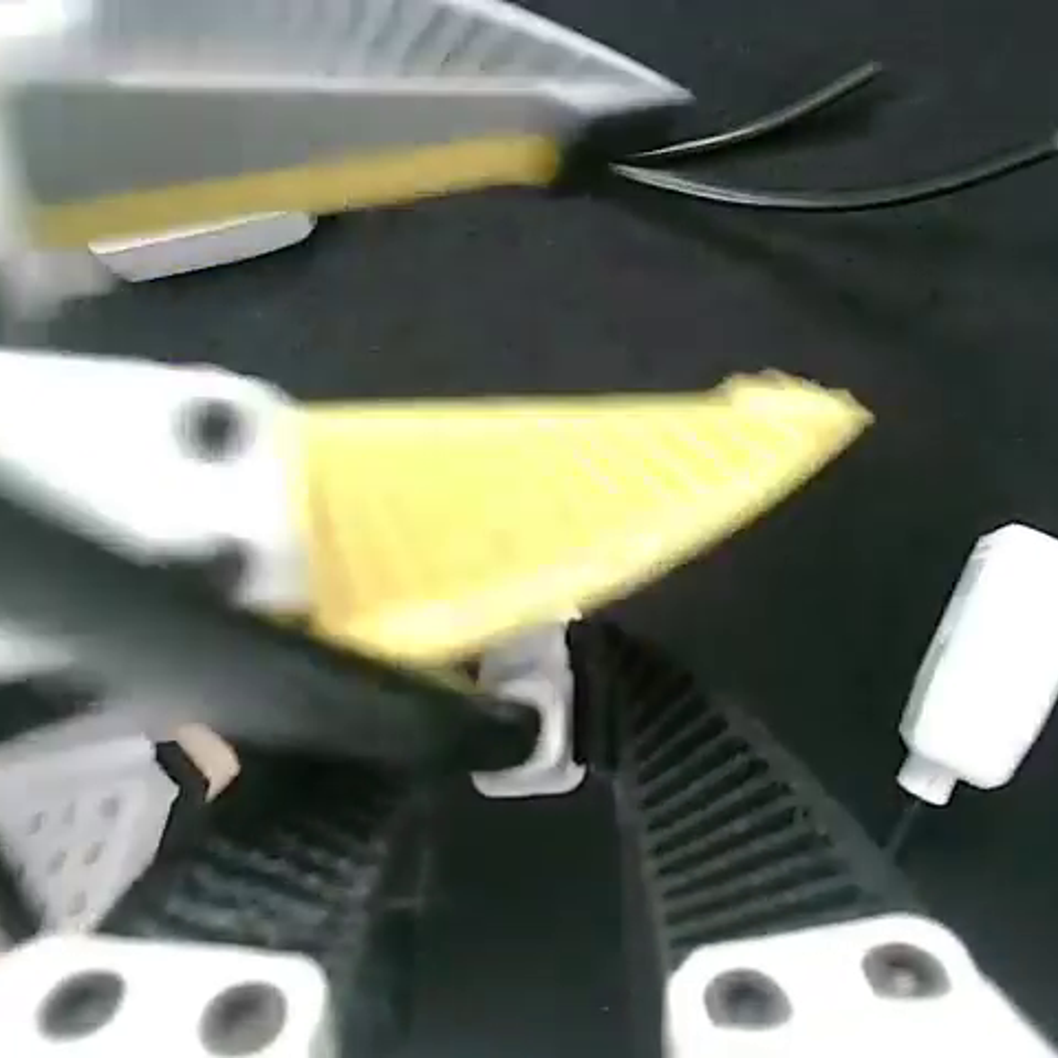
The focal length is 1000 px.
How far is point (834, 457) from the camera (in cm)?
23.1
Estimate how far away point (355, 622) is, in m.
0.075
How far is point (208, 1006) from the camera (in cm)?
7.2
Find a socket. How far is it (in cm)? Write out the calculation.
Position in the image: (999, 649)
Opposite edges: (932, 805), (1055, 536)
Size in pixels = sqrt((1055 - 932)**2 + (805 - 536)**2) = 296 px
Actual size ~ 6.0 cm
Depth = focal length * actual size / size in pixels = 1000 * 6.0 / 296 = 20.3 cm
